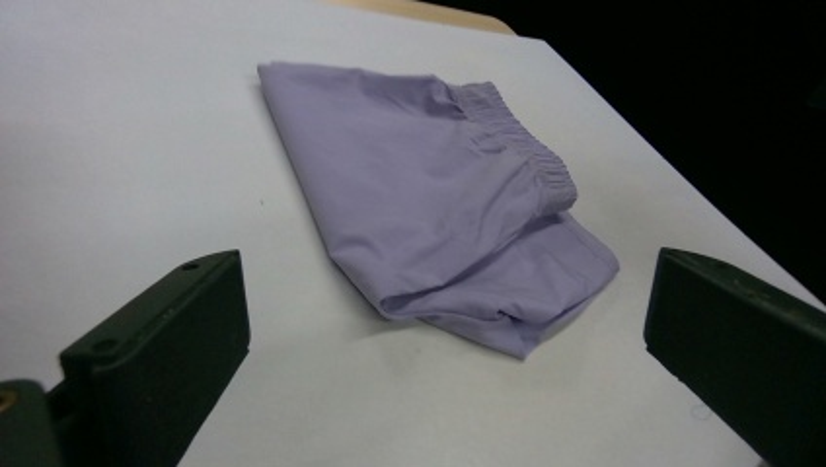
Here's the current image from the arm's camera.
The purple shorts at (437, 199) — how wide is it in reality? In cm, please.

about 24.4 cm

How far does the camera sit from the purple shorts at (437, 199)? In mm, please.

about 278 mm

